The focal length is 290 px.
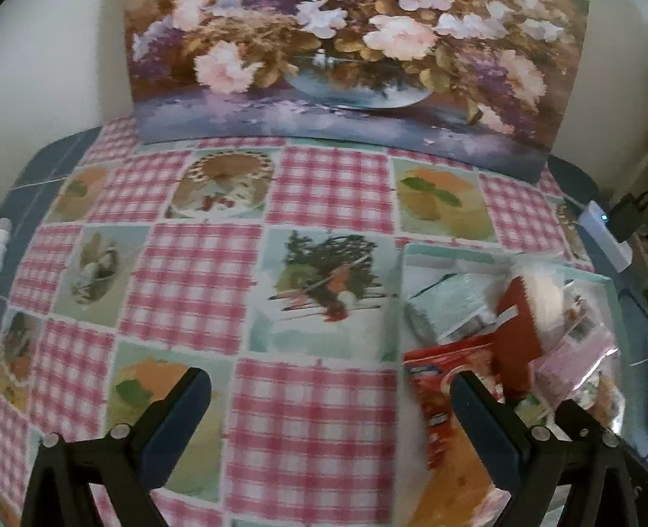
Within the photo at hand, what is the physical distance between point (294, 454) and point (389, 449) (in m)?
0.070

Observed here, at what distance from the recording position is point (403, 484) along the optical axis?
15.7 cm

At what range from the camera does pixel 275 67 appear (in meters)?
0.279

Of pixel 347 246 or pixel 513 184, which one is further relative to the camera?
pixel 513 184

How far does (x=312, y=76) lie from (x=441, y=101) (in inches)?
6.16

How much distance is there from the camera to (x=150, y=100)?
302 mm

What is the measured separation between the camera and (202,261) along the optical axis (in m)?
0.250

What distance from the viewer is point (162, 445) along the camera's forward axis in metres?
0.061

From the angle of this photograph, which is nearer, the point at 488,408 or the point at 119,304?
the point at 488,408

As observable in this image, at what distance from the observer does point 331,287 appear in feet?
0.787

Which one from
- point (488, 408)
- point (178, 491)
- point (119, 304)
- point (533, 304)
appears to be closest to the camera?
point (488, 408)

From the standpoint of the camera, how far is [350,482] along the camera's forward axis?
16.1 cm

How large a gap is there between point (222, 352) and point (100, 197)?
289 millimetres

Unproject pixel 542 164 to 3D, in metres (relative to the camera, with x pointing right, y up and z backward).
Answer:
(0.316, 0.152, -0.312)

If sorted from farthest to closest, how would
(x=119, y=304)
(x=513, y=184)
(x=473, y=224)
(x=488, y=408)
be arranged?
(x=513, y=184), (x=473, y=224), (x=119, y=304), (x=488, y=408)

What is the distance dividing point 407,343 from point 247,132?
316 mm

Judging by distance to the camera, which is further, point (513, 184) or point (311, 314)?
point (513, 184)

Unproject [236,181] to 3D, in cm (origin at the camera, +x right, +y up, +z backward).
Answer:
(-9.8, 9.3, -30.2)

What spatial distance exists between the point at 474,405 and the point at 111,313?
0.290m

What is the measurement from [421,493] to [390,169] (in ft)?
1.067

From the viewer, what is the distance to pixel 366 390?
0.197m

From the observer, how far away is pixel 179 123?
0.331 metres

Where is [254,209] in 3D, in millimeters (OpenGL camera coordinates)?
(-70, 55, -281)
